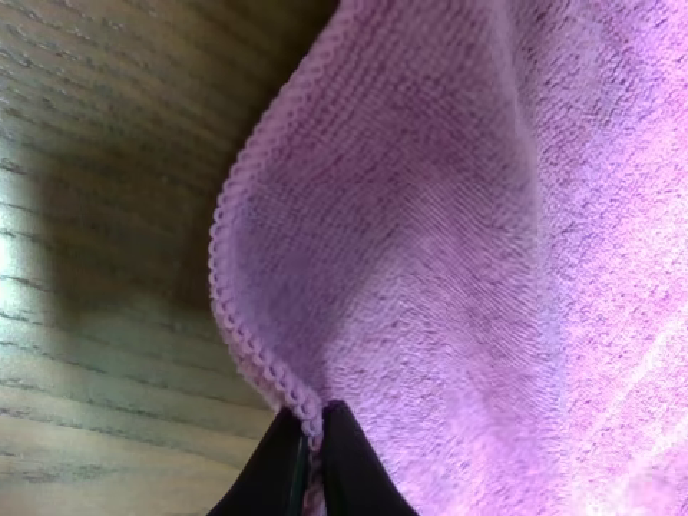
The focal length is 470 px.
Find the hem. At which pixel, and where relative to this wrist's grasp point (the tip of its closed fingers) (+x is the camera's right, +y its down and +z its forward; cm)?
(265, 364), offset (-0.9, -1.2, 0.1)

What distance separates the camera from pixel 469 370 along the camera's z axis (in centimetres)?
13.4

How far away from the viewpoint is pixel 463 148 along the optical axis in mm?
104

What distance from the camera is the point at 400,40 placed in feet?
0.291

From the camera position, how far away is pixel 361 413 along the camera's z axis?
0.413ft

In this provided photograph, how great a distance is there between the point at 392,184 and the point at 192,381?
2.48 inches

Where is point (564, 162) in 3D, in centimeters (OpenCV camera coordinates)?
(5.4, -2.4, 11.9)

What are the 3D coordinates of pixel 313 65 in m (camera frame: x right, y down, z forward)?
(-0.006, -0.035, 0.085)

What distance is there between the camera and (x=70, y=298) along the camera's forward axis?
0.280 ft

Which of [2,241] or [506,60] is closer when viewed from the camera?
[2,241]

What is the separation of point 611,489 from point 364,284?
0.161 metres

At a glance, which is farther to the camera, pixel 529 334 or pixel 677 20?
pixel 529 334

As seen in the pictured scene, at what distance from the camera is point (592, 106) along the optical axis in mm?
116

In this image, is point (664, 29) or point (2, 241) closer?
point (2, 241)

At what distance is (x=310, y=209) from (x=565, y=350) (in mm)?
100

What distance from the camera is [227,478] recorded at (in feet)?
0.393

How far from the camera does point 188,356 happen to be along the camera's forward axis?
0.101 metres

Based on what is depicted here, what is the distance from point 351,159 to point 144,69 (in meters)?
0.042
